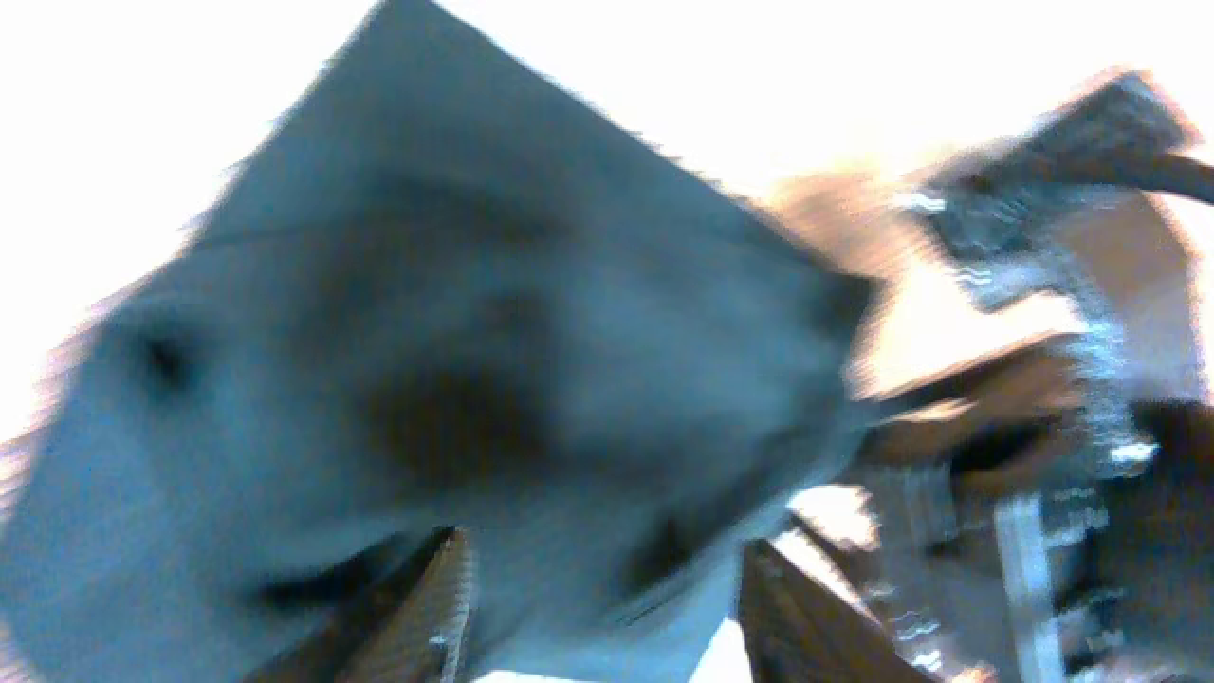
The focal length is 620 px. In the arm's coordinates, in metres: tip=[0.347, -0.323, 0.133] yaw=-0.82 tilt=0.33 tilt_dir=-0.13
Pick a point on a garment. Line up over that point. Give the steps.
Garment: at (478, 332)
Going straight down, the gripper lands at: (513, 347)
Error right in the picture ≈ -0.012 m
Error up in the picture ≈ 0.006 m
Picture right, in the arm's axes = (cos(yaw), sin(yaw)) = (cos(-0.82), sin(-0.82)) = (0.682, -0.731)
Picture up, in the arm's axes = (-sin(yaw), cos(yaw)) = (0.731, 0.682)
Move = error right × picture right + error up × picture up = -0.012 × (0.682, -0.731) + 0.006 × (0.731, 0.682) = (-0.004, 0.013) m
New position = tip + move = (0.347, -0.323) + (-0.004, 0.013) = (0.343, -0.310) m
Length of the move = √((-0.004)² + 0.013²) = 0.014 m
Lined up already (within 0.02 m)? 0.014 < 0.02, so yes
